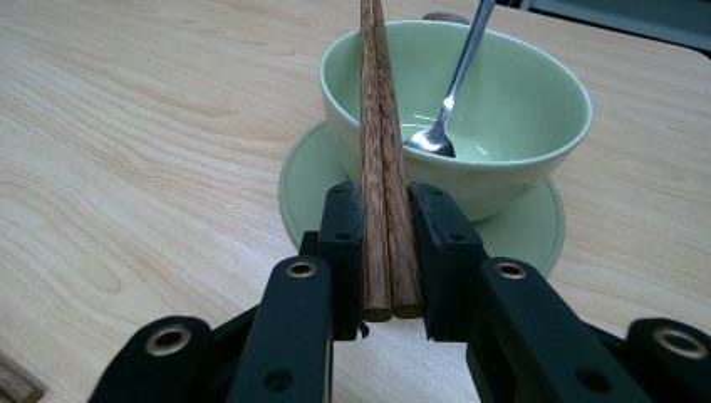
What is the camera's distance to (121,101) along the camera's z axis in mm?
258

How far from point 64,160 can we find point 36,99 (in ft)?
0.26

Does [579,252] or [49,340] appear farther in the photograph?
[579,252]

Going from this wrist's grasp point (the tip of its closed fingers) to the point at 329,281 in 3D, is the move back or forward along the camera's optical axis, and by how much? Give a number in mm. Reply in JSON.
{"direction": "back", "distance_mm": 44}

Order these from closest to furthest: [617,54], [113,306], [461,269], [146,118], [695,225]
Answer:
[461,269] < [113,306] < [695,225] < [146,118] < [617,54]

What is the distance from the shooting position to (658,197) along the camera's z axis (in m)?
0.22

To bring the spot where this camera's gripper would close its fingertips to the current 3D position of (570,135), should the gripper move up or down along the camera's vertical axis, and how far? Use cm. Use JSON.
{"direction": "up", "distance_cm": 3.4}

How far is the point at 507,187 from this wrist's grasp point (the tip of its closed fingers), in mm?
56

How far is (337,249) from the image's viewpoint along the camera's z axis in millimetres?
75

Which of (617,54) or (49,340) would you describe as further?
(617,54)

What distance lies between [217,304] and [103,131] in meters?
0.16

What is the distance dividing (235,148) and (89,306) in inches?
4.53

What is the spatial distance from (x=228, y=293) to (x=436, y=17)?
0.36 m

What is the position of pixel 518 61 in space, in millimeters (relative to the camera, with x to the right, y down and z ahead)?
(88, -75, 195)

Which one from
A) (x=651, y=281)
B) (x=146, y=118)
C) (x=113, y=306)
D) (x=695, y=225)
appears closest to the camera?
(x=113, y=306)

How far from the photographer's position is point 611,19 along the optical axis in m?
1.51

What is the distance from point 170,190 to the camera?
20.4cm

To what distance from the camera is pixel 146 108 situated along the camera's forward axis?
0.26 meters

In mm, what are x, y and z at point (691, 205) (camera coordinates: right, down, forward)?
(202, 3, 217)

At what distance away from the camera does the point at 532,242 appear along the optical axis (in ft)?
0.61

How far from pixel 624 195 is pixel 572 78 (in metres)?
0.10

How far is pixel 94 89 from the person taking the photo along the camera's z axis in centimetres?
26.6

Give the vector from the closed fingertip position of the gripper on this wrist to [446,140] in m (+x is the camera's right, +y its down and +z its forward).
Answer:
(0.040, -0.039, 0.080)

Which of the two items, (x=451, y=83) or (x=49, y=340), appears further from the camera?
(x=451, y=83)

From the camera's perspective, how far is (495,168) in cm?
12.5

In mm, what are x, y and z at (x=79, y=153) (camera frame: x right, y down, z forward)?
(-168, -29, 220)
